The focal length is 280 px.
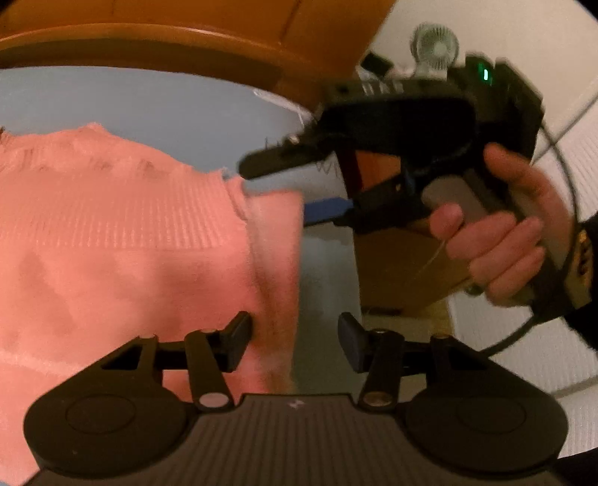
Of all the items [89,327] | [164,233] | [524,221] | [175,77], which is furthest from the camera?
[175,77]

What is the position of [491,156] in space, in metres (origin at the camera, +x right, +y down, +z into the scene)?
(0.112, -0.056, 0.126)

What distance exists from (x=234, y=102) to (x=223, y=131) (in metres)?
0.066

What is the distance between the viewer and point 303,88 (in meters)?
0.356

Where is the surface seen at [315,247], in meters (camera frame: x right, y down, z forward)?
(0.018, -0.006, 0.272)

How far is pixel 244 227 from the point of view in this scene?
216 mm

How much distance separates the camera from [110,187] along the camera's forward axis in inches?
7.60

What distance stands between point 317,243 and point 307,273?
0.037 metres

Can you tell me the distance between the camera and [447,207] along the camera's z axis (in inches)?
5.78

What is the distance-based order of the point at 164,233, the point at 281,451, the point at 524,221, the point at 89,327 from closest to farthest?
the point at 281,451 → the point at 524,221 → the point at 89,327 → the point at 164,233

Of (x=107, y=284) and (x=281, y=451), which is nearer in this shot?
(x=281, y=451)

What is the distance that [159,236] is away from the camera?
0.192 m

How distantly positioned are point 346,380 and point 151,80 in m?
0.430

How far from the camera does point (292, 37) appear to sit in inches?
11.64

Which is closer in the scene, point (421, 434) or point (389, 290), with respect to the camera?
point (421, 434)

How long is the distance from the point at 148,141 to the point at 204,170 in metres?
0.075

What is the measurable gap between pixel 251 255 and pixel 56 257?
0.502ft

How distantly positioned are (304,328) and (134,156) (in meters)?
0.220

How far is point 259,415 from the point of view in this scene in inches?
2.25

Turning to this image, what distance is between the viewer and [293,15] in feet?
0.873

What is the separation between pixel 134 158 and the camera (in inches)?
8.57

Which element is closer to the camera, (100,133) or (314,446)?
(314,446)

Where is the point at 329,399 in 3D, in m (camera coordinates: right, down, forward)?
(0.008, 0.036, 0.063)
